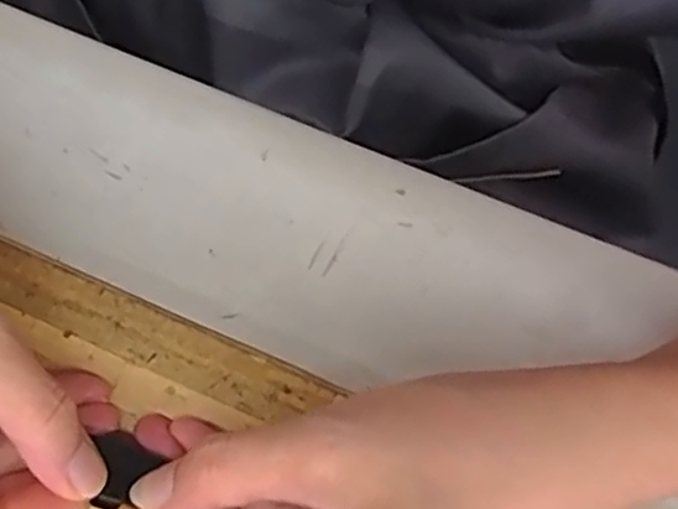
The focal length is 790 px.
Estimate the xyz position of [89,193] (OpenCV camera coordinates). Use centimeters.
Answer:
(-9.1, -2.3, 28.1)

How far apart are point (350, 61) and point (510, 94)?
0.288 feet

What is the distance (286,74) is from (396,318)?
14.1cm

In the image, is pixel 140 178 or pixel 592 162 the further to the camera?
pixel 592 162

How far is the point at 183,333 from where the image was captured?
0.854 ft

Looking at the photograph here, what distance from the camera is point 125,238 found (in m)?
0.279

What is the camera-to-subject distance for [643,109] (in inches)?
18.94

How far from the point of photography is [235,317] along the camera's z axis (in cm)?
27.9

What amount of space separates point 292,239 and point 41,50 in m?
0.118

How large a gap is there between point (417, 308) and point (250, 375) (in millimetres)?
66

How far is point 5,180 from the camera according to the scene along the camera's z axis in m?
0.276

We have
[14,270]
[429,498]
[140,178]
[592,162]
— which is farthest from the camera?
[592,162]

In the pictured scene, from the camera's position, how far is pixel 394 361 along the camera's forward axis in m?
0.286

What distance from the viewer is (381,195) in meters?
0.295

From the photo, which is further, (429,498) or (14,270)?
(14,270)

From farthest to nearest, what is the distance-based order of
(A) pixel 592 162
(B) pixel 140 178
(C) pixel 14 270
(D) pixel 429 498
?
(A) pixel 592 162, (B) pixel 140 178, (C) pixel 14 270, (D) pixel 429 498

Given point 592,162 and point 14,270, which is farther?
point 592,162

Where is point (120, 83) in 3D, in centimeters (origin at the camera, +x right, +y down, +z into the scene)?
(-8.1, -6.4, 28.8)

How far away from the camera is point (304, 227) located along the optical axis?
28.8cm

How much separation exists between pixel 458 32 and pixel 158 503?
25.8 centimetres

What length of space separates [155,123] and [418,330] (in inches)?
4.75

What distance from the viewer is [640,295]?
30.3 centimetres

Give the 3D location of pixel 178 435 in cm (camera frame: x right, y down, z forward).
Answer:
(-5.0, 5.7, 24.2)
